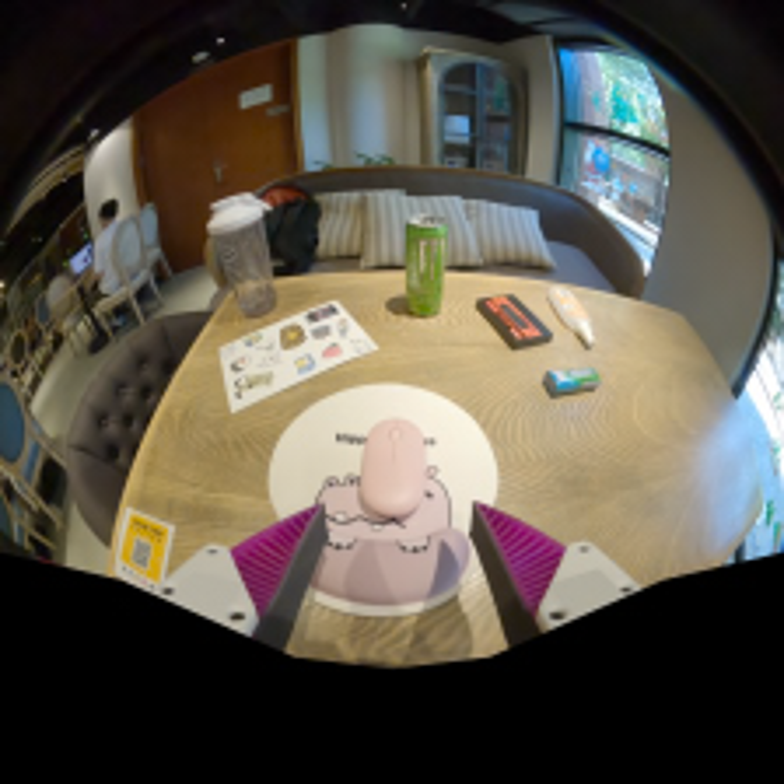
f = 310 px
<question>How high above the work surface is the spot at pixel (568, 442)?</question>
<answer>0 mm</answer>
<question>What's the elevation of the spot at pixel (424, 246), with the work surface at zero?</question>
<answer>118 mm</answer>
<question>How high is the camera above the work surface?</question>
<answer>275 mm</answer>
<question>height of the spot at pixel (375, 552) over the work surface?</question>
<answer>18 mm</answer>
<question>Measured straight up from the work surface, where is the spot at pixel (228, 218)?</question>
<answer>188 mm</answer>
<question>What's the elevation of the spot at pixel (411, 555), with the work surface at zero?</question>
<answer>18 mm</answer>
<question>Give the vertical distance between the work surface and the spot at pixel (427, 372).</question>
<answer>0 mm</answer>
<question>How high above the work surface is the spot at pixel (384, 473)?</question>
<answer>20 mm</answer>
